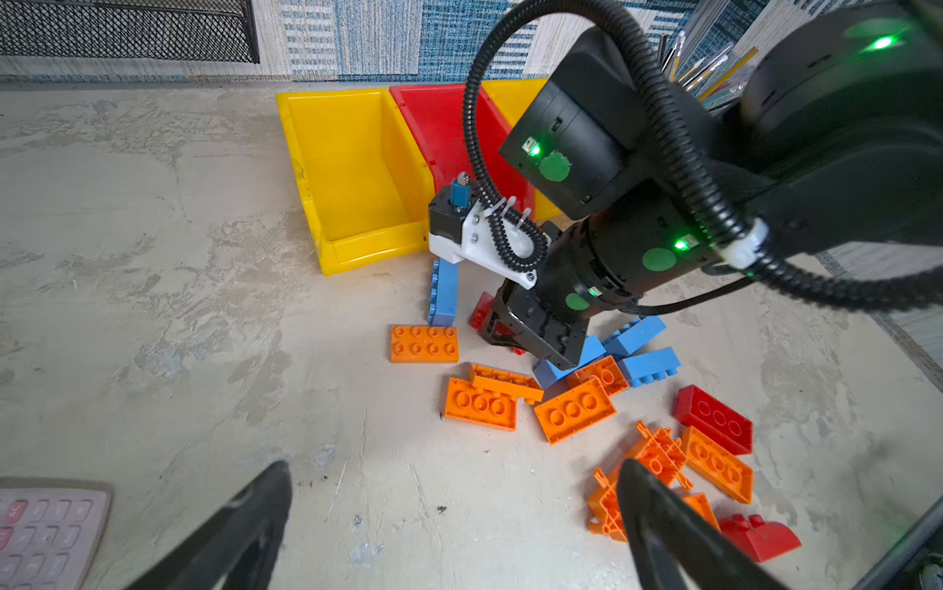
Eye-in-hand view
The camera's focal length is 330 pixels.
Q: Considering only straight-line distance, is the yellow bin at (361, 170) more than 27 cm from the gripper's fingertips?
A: yep
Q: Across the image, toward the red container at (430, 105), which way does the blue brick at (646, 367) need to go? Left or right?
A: left
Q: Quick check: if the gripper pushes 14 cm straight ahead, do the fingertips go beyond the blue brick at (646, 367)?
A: nope
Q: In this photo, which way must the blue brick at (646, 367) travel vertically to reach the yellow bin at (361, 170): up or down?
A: up
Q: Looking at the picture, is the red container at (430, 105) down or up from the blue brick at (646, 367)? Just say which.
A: up
